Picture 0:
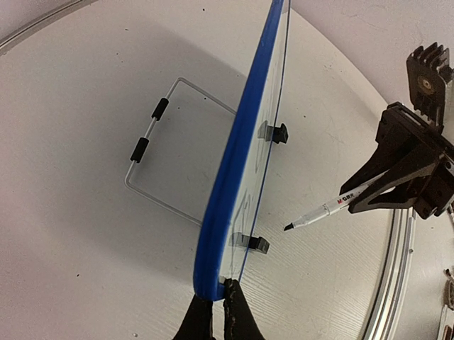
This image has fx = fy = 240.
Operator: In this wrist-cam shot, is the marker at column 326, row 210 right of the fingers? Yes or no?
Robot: Yes
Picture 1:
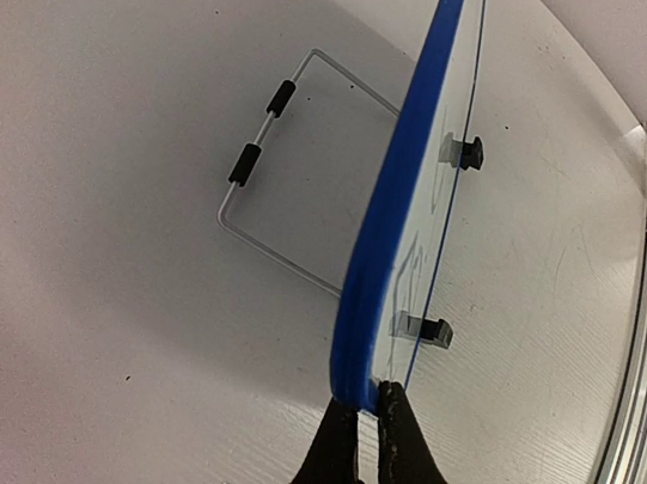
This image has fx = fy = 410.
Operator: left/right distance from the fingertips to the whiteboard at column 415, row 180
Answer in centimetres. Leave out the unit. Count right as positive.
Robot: 0.6
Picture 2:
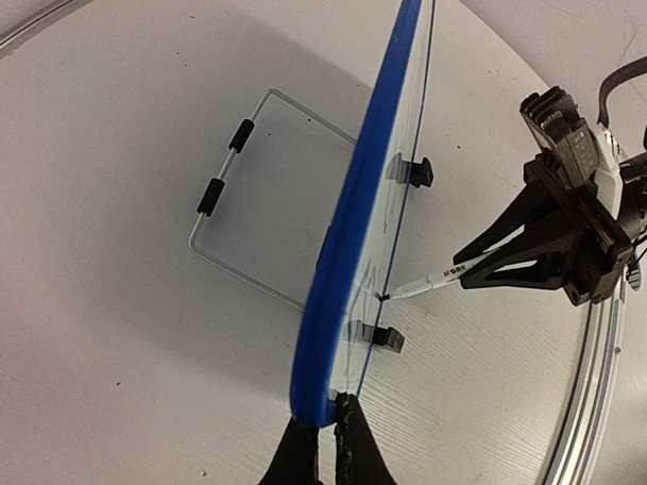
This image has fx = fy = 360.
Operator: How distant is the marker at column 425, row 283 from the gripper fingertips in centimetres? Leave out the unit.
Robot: 15.8
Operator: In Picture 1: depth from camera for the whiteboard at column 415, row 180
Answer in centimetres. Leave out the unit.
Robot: 6.4
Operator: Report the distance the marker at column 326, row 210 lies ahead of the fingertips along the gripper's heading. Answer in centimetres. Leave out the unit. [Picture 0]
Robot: 7.1
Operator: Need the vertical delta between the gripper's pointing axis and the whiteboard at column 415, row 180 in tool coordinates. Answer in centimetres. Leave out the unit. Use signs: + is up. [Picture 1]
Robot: 6.1
